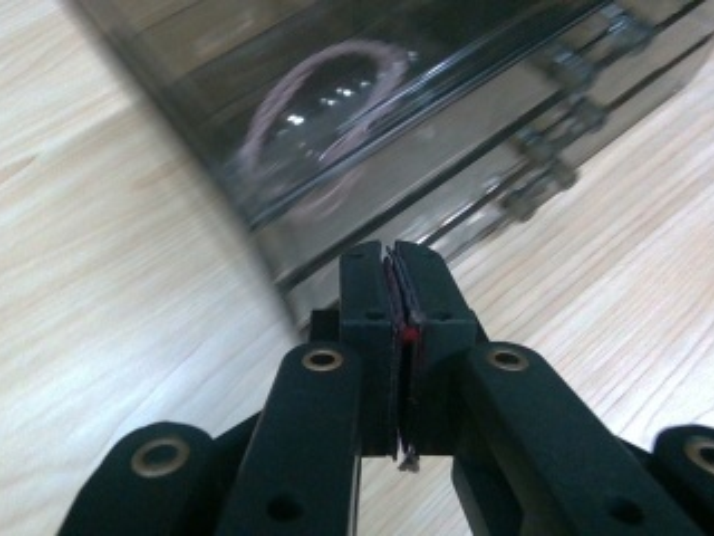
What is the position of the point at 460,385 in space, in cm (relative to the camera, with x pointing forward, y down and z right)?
(7.6, 1.8, 1.6)

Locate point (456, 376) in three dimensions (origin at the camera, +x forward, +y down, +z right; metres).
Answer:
(0.079, 0.018, 0.016)

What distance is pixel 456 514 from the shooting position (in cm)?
16.9

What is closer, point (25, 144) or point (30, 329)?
point (30, 329)

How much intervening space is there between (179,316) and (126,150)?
0.334 ft

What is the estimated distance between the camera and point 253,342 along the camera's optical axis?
0.658ft

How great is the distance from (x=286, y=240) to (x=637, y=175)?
191 mm

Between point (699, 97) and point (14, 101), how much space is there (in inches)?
14.54

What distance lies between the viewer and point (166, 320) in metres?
0.21

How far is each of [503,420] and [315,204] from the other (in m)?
0.07

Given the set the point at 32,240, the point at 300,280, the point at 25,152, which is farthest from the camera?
the point at 25,152

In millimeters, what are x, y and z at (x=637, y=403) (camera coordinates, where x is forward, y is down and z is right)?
(184, 51, 105)

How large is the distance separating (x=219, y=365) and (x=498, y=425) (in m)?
0.15

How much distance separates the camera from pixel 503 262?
21.1 centimetres

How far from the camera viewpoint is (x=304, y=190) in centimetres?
10.6

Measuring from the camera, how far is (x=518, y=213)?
202 mm

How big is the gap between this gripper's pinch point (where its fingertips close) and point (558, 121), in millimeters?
108

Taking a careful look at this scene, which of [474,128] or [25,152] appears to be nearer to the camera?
[474,128]

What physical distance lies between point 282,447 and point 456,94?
9.8 centimetres

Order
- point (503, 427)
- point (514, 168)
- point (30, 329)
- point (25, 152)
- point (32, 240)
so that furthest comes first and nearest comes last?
point (25, 152)
point (32, 240)
point (30, 329)
point (514, 168)
point (503, 427)

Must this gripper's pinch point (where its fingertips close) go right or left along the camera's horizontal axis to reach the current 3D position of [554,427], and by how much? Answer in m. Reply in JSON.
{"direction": "right", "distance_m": 0.018}

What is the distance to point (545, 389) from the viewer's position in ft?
0.22

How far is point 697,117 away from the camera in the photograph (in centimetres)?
24.3

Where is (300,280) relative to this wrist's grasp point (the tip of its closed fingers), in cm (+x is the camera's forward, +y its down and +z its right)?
(1.7, -0.4, -2.1)

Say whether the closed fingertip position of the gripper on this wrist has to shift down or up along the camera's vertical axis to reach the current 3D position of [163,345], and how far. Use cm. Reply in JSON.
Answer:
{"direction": "down", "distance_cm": 2.5}

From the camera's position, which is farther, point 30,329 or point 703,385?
point 30,329

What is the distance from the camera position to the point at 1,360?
7.91 inches
